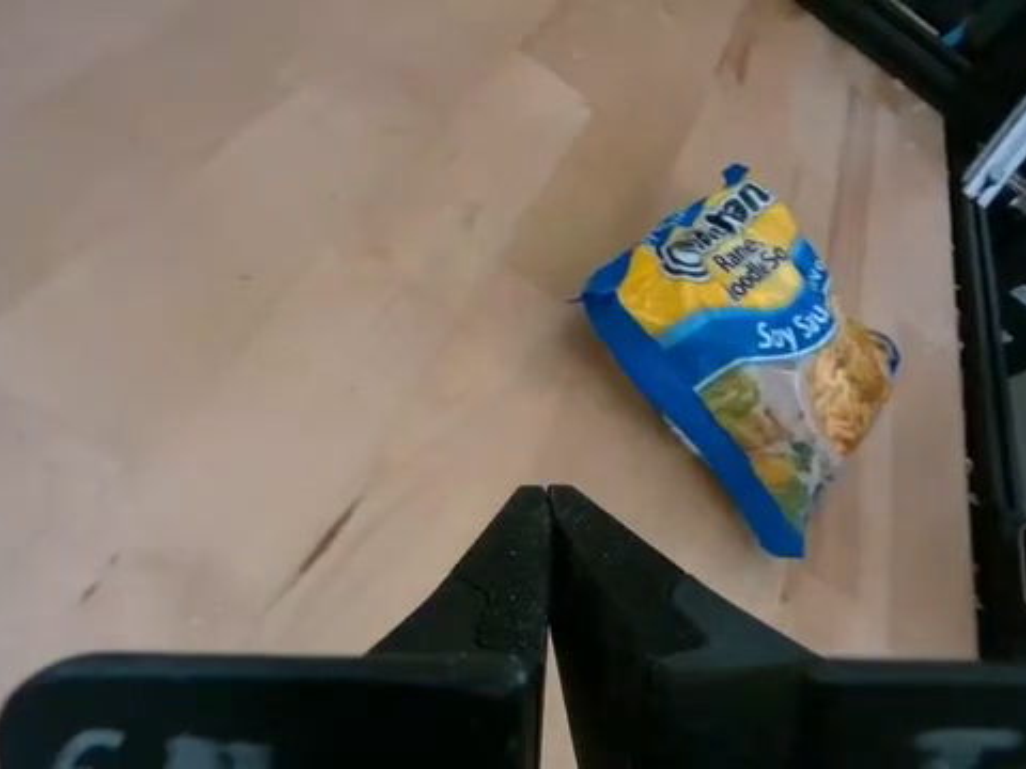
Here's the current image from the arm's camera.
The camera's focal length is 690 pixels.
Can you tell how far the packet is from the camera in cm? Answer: 23.3 cm, roughly.
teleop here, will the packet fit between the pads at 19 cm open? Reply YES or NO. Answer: YES
